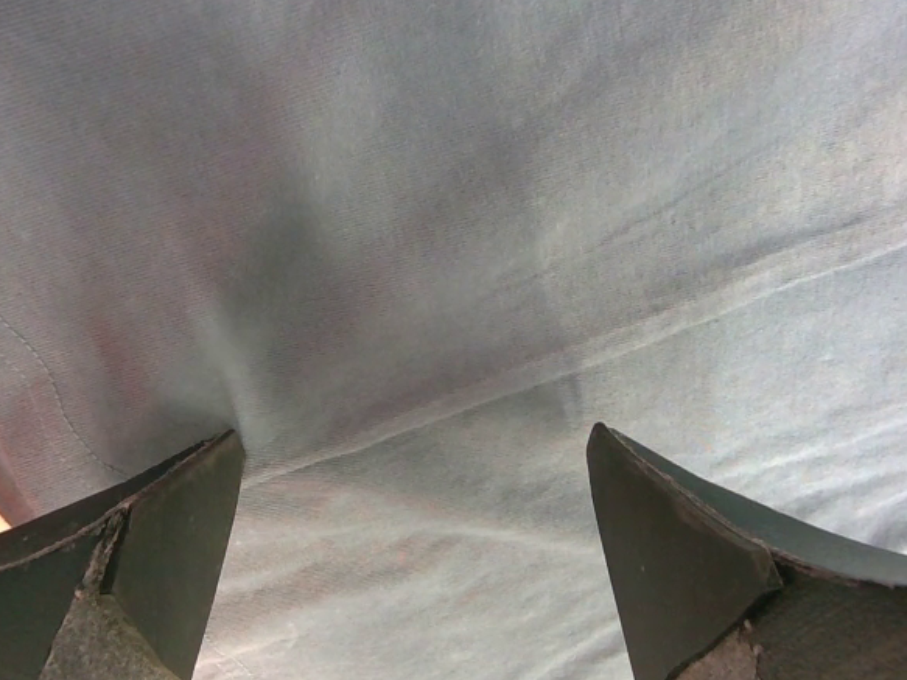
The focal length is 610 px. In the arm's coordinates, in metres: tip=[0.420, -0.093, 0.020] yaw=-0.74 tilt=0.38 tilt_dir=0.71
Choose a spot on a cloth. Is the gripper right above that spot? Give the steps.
Cloth: at (411, 237)
Where the gripper would land: (409, 415)
Gap right in the picture ≈ 0.002 m
Gap up in the picture ≈ 0.049 m
Picture right, in the arm's axes = (cos(yaw), sin(yaw)) = (cos(-0.74), sin(-0.74)) = (0.738, -0.674)
Picture up, in the arm's axes = (-sin(yaw), cos(yaw)) = (0.674, 0.738)
Move = gap right · picture right + gap up · picture up = 0.002 · (0.738, -0.674) + 0.049 · (0.674, 0.738) = (0.035, 0.035) m
New position = tip + move = (0.420, -0.093) + (0.035, 0.035) = (0.455, -0.058) m
Length of the move = √(0.035² + 0.035²) = 0.049 m
Lined up (within 0.02 m)? 0.049 ≥ 0.02, so no
